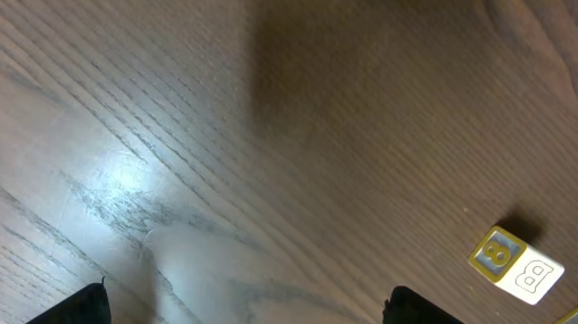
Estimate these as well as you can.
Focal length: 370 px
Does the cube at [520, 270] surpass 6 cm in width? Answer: no
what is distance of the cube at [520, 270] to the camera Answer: around 20.9 cm
